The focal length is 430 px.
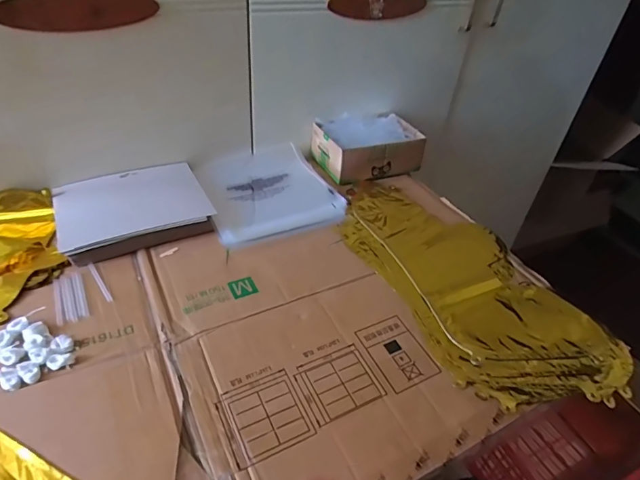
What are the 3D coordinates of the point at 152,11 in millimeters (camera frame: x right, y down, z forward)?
(-236, -322, 603)

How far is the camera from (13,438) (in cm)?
40.1

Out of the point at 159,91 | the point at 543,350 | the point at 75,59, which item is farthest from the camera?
the point at 159,91

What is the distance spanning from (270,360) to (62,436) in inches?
8.36

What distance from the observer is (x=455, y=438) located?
445mm

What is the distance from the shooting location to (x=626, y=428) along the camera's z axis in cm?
82.1

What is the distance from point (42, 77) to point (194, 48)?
0.22 m

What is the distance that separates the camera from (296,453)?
417 millimetres

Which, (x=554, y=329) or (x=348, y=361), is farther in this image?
(x=554, y=329)

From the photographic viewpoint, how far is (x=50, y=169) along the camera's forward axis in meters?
0.68

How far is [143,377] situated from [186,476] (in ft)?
0.39

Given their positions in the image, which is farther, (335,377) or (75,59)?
(75,59)

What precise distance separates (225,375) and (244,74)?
0.50 m

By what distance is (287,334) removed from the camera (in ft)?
1.70

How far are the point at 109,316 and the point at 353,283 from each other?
314 mm

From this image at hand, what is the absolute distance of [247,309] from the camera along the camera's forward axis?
1.784 feet

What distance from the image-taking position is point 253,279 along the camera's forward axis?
585mm

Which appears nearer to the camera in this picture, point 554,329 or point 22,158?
point 554,329

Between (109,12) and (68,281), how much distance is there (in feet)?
1.22

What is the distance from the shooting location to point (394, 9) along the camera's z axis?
77.9 centimetres

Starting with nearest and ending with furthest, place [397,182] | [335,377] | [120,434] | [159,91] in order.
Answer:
[120,434] < [335,377] < [159,91] < [397,182]

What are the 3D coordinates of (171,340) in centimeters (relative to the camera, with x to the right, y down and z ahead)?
(-17.4, 11.8, 50.1)

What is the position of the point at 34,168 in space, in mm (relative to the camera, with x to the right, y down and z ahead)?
(-446, -112, 666)
